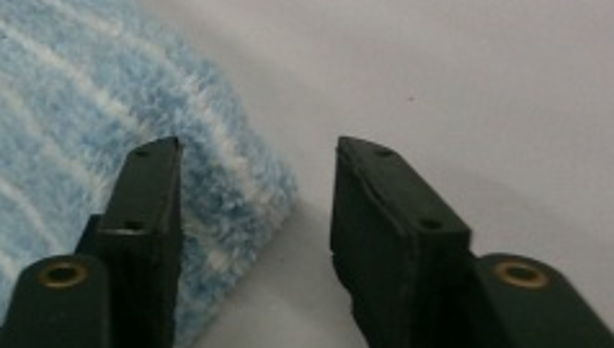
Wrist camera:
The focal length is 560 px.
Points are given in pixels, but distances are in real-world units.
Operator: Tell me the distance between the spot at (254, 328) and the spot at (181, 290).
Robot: 26 mm.
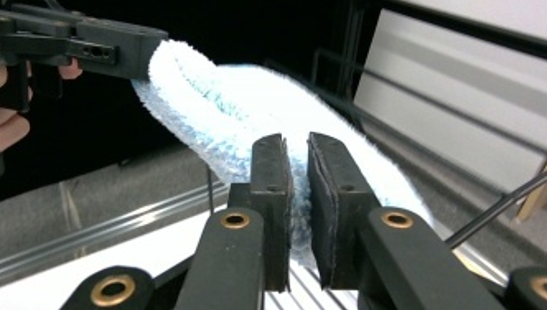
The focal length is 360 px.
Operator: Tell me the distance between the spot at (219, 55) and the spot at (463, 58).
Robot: 904 mm.
